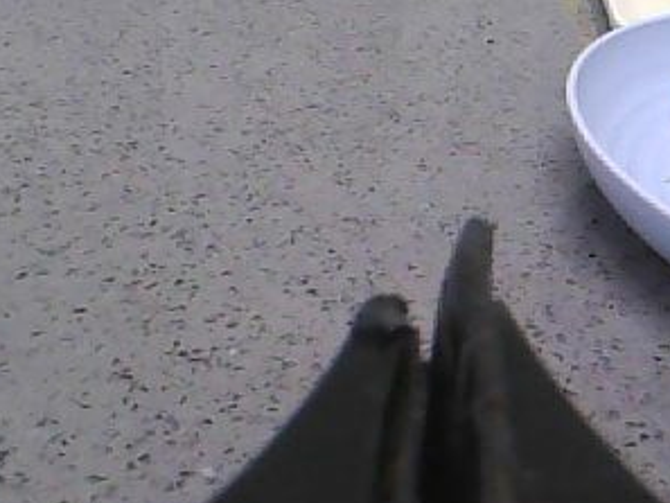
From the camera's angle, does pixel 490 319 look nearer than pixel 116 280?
Yes

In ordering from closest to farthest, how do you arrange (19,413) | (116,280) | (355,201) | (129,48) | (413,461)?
(413,461)
(19,413)
(116,280)
(355,201)
(129,48)

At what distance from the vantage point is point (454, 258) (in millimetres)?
133

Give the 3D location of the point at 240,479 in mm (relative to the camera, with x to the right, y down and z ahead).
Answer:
(-7, 16, 85)

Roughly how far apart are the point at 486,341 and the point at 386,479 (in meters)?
0.024

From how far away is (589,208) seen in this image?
323 millimetres

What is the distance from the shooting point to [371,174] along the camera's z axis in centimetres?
33.4

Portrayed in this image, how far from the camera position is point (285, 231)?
0.304m

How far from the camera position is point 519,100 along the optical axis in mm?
392

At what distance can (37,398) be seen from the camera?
0.796 ft

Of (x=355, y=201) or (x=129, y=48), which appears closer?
(x=355, y=201)

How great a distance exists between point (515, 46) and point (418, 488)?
35.5 centimetres

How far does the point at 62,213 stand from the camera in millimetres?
308

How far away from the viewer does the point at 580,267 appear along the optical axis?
295 mm

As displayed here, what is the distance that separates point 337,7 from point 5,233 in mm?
213

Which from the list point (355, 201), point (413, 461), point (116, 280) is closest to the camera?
point (413, 461)

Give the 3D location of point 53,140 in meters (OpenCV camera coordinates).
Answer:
(-0.085, -0.034, 0.345)

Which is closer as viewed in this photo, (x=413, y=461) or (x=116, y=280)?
(x=413, y=461)

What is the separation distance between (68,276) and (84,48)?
0.155m

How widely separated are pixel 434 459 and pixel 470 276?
23 millimetres

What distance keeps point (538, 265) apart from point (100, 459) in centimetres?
12.5

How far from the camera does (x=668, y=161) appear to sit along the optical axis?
1.122ft

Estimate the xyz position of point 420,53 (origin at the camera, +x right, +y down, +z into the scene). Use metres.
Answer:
(0.033, -0.077, 0.425)
